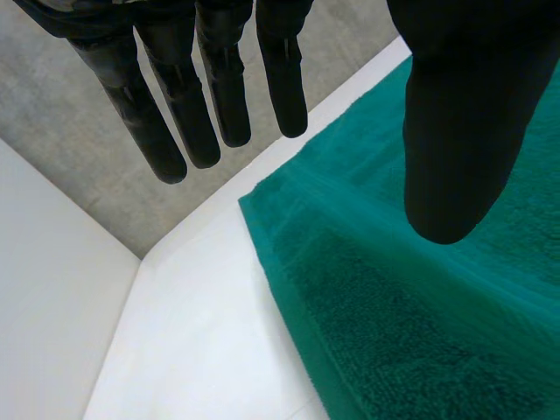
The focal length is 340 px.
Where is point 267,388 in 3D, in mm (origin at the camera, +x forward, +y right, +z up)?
(190, -8, -98)

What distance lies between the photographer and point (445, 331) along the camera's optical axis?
14.5 centimetres

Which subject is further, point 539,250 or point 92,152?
point 92,152

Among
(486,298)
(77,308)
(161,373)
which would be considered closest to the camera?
(486,298)

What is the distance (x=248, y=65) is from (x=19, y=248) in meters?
0.453

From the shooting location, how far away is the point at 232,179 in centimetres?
65.3

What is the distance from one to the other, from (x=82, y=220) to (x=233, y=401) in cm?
51.9

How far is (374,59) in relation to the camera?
64.1cm

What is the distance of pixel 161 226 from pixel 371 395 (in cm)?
60.2

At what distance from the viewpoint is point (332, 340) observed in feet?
0.596

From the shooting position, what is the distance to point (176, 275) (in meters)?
0.450

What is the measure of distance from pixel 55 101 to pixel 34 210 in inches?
7.69

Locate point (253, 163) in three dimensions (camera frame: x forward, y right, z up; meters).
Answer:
(0.650, -0.052, 0.094)

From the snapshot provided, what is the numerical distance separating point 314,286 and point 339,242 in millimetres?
38

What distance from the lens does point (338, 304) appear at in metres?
0.199

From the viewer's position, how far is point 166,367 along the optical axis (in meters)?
0.287

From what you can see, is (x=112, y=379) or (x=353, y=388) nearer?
(x=353, y=388)

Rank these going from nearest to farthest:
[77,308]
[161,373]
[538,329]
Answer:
[538,329]
[161,373]
[77,308]

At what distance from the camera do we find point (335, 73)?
2.146 ft

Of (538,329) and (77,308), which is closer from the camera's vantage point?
(538,329)

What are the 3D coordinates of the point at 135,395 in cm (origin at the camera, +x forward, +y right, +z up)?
(29.2, -12.5, -15.6)

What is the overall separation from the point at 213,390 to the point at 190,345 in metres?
0.073

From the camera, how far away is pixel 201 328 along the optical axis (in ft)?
0.967
